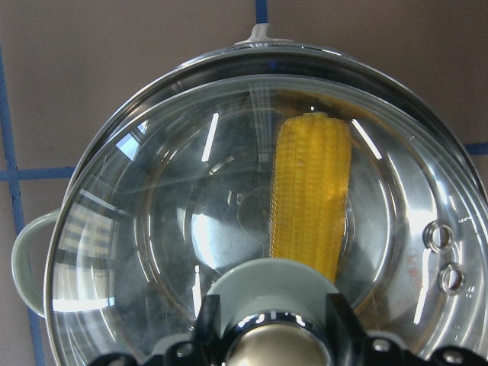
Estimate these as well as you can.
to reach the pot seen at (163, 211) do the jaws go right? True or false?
false
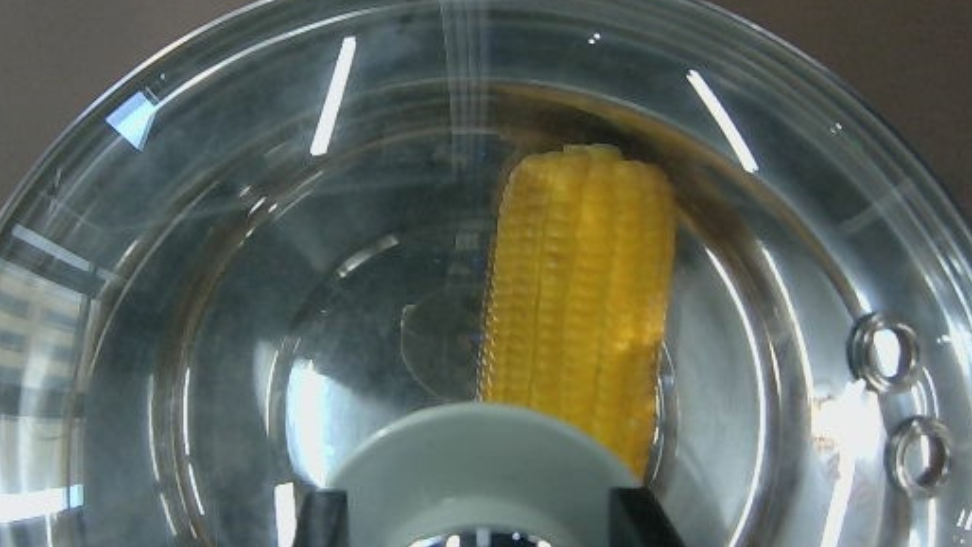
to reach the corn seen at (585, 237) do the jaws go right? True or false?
true
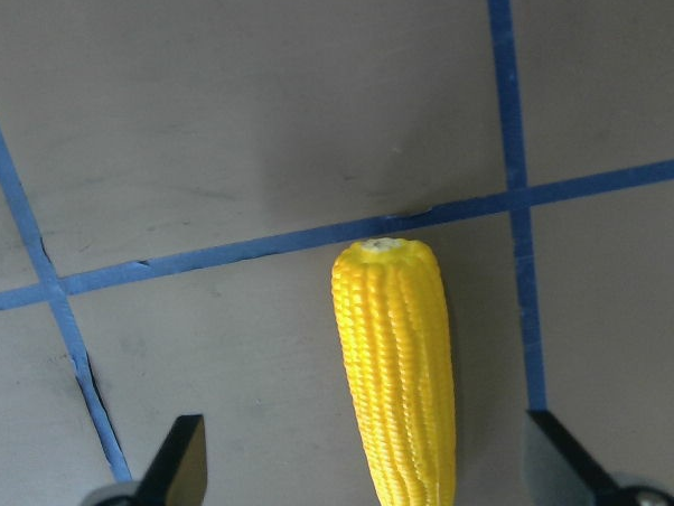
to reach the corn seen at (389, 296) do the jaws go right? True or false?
true
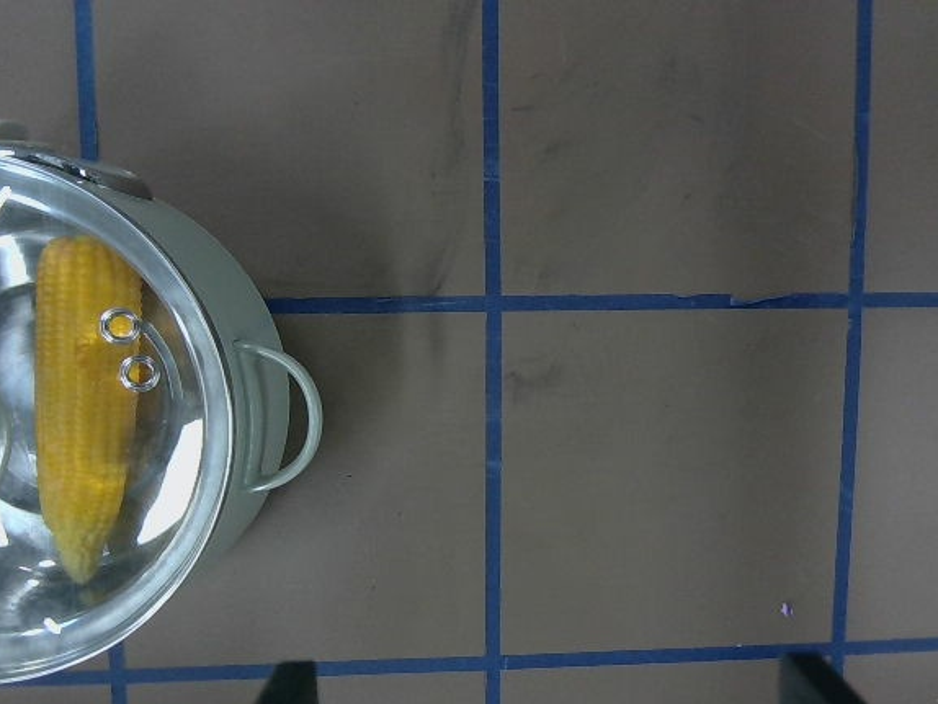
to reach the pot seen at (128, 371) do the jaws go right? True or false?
false
